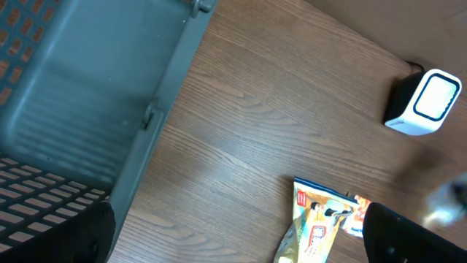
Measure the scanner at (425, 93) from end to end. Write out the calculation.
True span: about 14.0 cm
Edge pixels: (404, 132), (439, 69)
Span in pixels = sqrt((439 - 404)^2 + (132 - 69)^2) = 72 px
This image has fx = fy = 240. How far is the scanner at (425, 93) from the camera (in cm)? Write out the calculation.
Depth = focal length * true span / span in pixels = 240 * 14.0 / 72 = 46.7 cm
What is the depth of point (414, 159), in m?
0.540
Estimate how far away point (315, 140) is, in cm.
50.2
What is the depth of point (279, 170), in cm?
48.4
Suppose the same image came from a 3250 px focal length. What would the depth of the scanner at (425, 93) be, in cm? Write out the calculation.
Depth = focal length * true span / span in pixels = 3250 * 14.0 / 72 = 631.9 cm
